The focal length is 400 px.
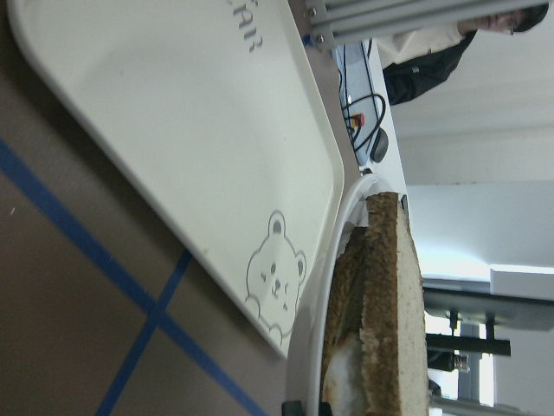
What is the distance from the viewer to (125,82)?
22.2 cm

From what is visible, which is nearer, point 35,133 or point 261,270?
point 35,133

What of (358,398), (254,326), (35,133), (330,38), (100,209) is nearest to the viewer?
(358,398)

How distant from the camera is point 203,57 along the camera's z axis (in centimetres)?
28.5

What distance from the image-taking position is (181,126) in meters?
0.261

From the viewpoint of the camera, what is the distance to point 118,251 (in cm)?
22.1

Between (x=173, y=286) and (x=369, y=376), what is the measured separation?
144 mm

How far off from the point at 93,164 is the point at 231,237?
0.122 metres

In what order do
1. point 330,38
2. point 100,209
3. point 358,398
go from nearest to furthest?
point 358,398 < point 100,209 < point 330,38

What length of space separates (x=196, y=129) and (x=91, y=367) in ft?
0.517

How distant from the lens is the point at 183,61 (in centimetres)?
26.6

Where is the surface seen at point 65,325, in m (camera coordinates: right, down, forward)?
(-0.104, 0.057, 0.197)

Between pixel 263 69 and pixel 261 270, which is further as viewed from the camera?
pixel 263 69

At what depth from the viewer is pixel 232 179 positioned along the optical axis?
306 millimetres

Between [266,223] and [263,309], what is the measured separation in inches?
2.88

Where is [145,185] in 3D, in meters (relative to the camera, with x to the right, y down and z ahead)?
(-0.076, -0.014, 0.232)

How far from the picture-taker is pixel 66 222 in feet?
0.639

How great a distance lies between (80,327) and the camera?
0.204 m

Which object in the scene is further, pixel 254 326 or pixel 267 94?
pixel 267 94

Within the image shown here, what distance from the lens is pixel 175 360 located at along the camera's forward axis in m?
0.259

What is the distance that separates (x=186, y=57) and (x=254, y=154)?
0.097 metres

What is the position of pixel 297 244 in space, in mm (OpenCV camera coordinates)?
(20, 35, 400)
